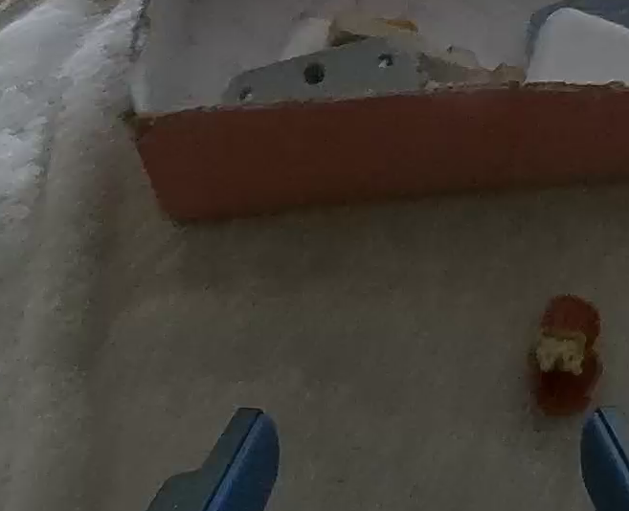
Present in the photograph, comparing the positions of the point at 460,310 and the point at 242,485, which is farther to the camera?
the point at 460,310

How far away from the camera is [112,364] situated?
0.16 meters

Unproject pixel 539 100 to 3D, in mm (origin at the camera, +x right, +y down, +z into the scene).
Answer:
(61, -43, 150)

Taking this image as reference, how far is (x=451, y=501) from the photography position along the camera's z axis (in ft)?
0.45

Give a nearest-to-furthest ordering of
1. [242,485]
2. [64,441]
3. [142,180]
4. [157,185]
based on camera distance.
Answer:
1. [242,485]
2. [64,441]
3. [157,185]
4. [142,180]

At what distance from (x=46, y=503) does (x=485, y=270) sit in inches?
5.74

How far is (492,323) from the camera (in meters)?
0.16

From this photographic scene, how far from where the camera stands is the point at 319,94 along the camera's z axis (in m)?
0.18

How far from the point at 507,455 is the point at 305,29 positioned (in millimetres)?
154

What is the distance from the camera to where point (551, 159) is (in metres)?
0.17

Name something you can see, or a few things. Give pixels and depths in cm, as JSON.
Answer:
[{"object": "box", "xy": [490, 144], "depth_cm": 16.6}, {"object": "figurine", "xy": [567, 355], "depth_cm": 14.3}]

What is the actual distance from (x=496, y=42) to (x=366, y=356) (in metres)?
0.15

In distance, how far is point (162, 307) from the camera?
17.3 centimetres

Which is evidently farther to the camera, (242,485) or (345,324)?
(345,324)

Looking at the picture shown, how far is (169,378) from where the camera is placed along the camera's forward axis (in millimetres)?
161

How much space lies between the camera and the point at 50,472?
0.470ft

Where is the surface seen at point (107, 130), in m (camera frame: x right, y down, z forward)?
(-0.080, -0.046, 0.211)

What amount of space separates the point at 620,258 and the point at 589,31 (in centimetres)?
8.3
